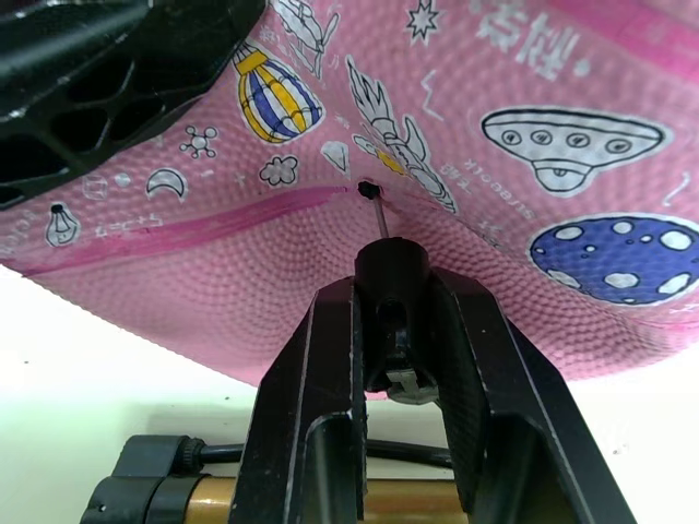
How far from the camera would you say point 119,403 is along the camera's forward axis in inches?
8.01

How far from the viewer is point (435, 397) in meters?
0.092

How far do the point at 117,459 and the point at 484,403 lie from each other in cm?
20.6

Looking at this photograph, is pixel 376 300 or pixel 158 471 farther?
pixel 158 471

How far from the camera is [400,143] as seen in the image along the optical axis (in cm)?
7.1

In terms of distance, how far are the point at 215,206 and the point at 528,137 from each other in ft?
0.212

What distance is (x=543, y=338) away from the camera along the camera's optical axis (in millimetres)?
101

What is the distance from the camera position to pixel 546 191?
0.061 m

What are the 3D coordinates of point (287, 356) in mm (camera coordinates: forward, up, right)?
(70, -16, -10)

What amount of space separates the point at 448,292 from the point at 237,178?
0.050 meters

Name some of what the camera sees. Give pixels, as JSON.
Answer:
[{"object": "needle", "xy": [380, 218]}]

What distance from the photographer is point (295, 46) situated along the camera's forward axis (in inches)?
2.93

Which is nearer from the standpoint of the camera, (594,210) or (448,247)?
(594,210)

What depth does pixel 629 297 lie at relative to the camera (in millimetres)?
68

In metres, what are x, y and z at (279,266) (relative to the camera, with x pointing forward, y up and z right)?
(0.110, -0.002, -0.018)

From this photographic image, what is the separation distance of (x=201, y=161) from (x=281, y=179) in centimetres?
2.0

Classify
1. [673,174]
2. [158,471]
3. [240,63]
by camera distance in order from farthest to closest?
1. [158,471]
2. [240,63]
3. [673,174]

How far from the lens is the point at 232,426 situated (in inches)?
7.70
